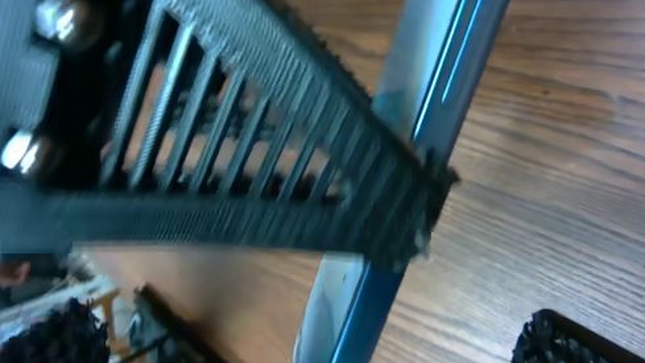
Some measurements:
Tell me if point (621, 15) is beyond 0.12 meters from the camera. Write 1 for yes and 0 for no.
1
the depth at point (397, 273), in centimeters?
Approximately 8.2 centimeters.
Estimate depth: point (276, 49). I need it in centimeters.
Approximately 6.2 centimeters.
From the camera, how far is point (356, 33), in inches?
Approximately 11.1 inches.
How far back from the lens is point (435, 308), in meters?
Approximately 0.284 meters.
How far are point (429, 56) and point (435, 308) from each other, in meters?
Approximately 0.243 meters.
